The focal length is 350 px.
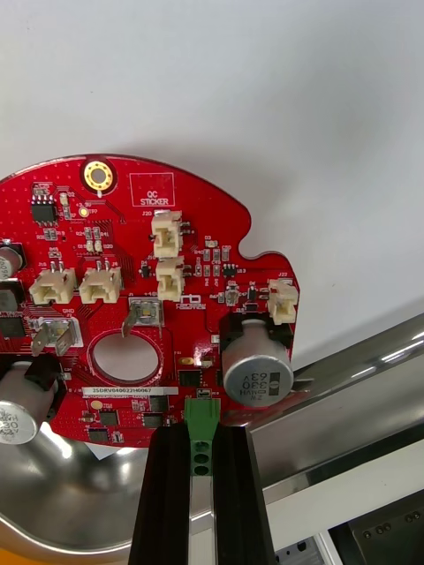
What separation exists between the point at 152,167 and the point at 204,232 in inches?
0.80

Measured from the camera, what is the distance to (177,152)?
3.90 inches

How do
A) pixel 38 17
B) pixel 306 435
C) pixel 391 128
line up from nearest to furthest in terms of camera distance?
pixel 38 17 → pixel 391 128 → pixel 306 435

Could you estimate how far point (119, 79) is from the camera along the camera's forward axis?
3.52 inches

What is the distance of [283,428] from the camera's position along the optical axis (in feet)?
0.445

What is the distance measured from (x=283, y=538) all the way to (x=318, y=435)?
0.404 ft

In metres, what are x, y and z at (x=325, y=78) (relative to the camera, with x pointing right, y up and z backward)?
(0.034, 0.055, -0.096)

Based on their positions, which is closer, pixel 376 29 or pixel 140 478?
pixel 376 29

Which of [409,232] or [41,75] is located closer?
[41,75]

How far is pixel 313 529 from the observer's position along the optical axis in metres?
0.206

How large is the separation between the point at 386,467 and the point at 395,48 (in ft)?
0.653

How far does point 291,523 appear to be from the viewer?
19.9 cm

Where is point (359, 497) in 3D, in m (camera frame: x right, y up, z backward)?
(0.090, -0.129, -0.197)

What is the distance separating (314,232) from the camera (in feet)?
0.379

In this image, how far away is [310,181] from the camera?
0.108 m

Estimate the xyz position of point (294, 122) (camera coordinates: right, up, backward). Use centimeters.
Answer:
(2.6, 4.4, -10.0)

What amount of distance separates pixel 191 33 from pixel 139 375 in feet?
0.319

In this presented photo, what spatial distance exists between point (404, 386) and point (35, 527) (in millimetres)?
144

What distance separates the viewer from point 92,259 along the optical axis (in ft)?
0.295

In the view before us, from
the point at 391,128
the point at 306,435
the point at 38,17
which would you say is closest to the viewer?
the point at 38,17

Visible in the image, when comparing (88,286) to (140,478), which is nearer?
(88,286)

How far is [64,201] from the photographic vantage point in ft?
0.272

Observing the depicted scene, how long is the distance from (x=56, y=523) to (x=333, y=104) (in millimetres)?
170
